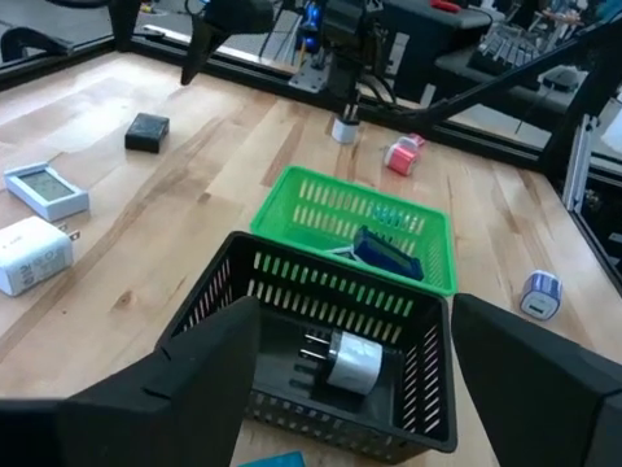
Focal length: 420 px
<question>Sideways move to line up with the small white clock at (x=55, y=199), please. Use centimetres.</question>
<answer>Left 22.2 centimetres.</answer>
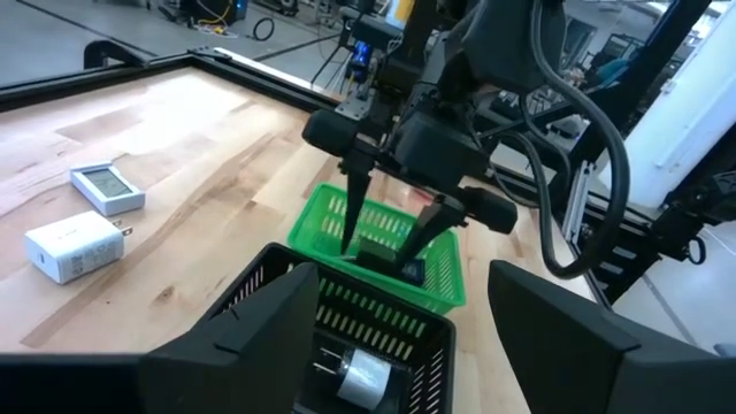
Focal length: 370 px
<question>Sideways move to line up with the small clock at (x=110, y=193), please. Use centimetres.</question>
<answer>Left 24.0 centimetres.</answer>
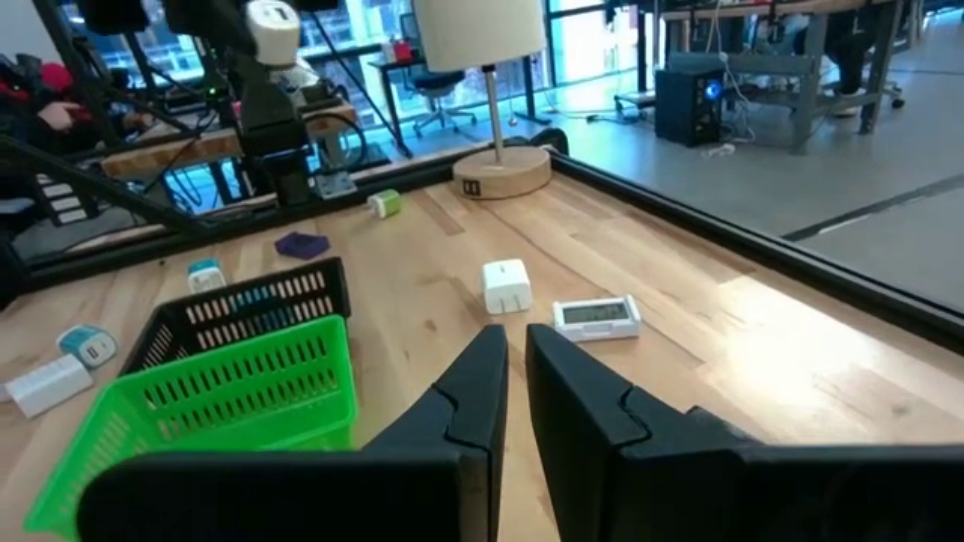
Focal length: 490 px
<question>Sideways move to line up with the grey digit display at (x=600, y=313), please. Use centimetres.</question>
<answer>Right 7.9 centimetres.</answer>
